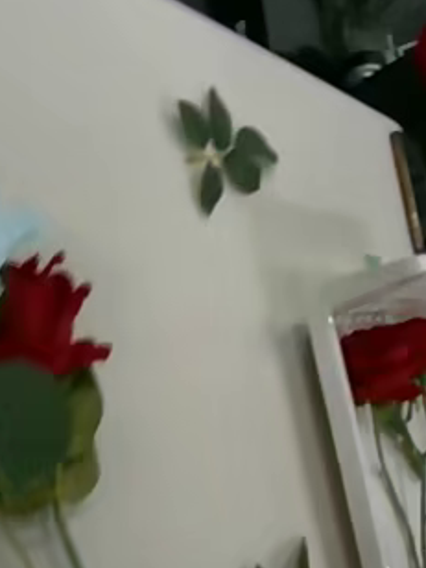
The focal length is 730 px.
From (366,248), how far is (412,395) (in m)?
0.235

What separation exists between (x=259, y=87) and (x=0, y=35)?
321mm

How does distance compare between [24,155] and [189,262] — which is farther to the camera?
[189,262]

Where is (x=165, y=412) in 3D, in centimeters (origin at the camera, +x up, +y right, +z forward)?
(-8.9, -3.3, 49.5)

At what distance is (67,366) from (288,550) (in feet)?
0.968

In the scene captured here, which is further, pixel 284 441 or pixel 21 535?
pixel 284 441

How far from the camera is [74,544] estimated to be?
1.307ft

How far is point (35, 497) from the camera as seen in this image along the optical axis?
14.32 inches

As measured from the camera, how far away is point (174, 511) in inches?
18.64

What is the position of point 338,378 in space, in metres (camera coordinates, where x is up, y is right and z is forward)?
(-0.084, 0.108, 0.631)

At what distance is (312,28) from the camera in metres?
2.427

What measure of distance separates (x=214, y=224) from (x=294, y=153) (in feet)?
0.618

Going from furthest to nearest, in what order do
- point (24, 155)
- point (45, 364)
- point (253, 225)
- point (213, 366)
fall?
point (253, 225) → point (213, 366) → point (24, 155) → point (45, 364)

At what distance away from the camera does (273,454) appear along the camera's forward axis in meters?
0.587

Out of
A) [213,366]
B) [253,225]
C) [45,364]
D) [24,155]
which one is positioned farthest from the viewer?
[253,225]

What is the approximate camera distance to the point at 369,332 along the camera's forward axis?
0.696 meters

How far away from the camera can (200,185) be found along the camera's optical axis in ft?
1.998

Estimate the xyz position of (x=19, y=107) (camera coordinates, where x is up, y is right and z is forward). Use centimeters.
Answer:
(10.9, -12.2, 47.0)

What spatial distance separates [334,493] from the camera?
649 millimetres

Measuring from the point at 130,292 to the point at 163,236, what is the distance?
0.065m

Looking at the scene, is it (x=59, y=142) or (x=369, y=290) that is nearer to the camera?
(x=59, y=142)

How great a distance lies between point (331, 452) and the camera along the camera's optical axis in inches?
26.09

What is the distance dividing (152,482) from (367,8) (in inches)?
74.38
